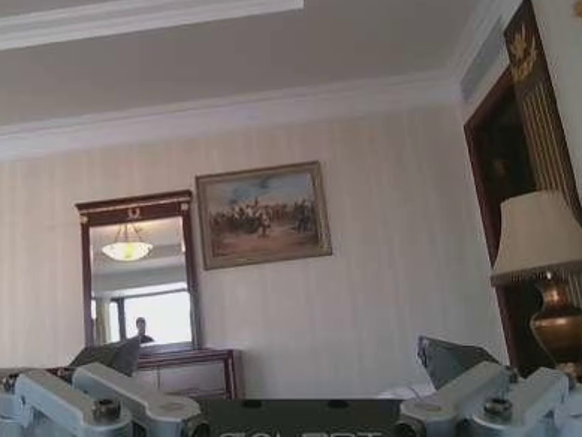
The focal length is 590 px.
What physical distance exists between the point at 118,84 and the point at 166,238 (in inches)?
38.26

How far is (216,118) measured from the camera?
3.811 metres

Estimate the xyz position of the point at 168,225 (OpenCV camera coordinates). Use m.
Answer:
(-0.767, 0.041, 3.614)

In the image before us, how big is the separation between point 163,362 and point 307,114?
5.931 ft

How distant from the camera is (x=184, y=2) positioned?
9.446 ft

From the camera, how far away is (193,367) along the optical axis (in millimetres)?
3001

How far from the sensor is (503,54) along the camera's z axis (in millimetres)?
3072

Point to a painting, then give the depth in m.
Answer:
(262, 214), 3.662 m

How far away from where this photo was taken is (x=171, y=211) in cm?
362.6

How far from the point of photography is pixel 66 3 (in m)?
2.787

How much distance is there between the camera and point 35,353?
11.399ft

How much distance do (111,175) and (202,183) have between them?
605 millimetres

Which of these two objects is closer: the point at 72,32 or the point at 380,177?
the point at 72,32

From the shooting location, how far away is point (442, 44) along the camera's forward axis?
3.506m

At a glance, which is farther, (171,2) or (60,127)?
(60,127)

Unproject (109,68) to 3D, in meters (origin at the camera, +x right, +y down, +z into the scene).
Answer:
(-1.018, -0.846, 3.221)

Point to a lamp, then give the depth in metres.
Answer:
(551, 262), 2.152 metres

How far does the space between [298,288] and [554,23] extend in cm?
194.2

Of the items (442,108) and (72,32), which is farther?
(442,108)

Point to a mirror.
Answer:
(141, 291)
